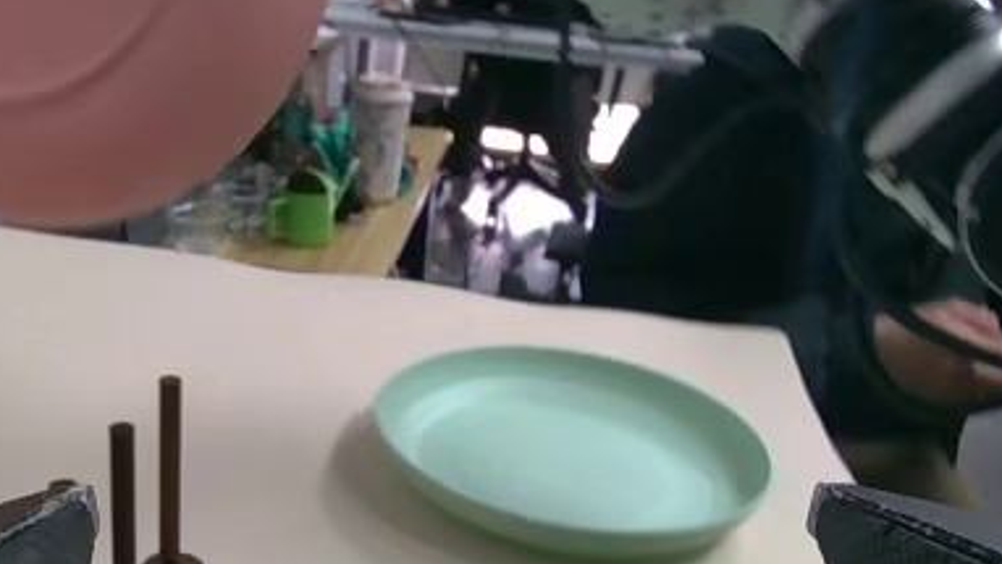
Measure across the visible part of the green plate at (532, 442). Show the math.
Physical span ≈ 18.4 cm
Endpoints: (376, 404), (758, 499)
Span in the image = sqrt((758 - 376)^2 + (499 - 404)^2) = 394 px
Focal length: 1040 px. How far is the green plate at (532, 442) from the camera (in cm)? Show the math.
Distance from the camera = focal length * physical span / span in the image = 1040 * 18.4 / 394 = 48.6 cm
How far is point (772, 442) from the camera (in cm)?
54.3
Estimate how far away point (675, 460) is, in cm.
51.9
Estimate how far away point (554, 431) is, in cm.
54.3
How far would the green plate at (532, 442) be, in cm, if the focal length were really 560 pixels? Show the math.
Distance from the camera = focal length * physical span / span in the image = 560 * 18.4 / 394 = 26.2 cm
